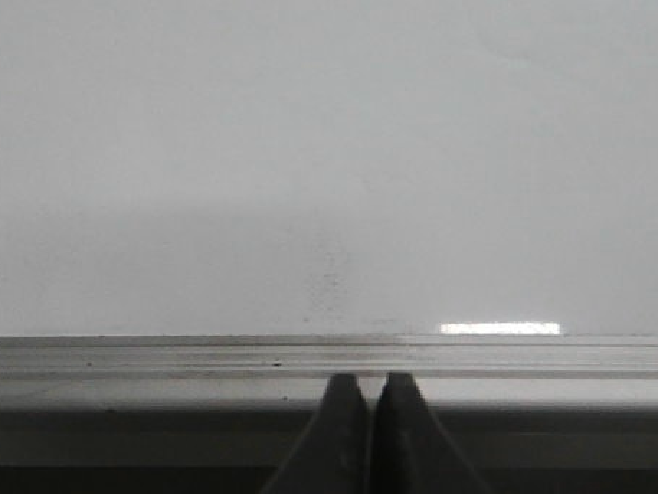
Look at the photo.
distance from camera to point (434,72) in m?
0.192 metres
How much is the distance from point (434,72) to point (225,12) in m?
0.061 metres
Estimate the distance between the camera and point (382,172). Use m.
0.192 metres
Give me the range from the camera to point (372,280). Use m.
0.190 metres
Are the camera and point (549,408) less than 0.3 metres apart? (Y/N)
Y
What's the distance from my viewpoint to point (225,12) in m?
0.199 metres
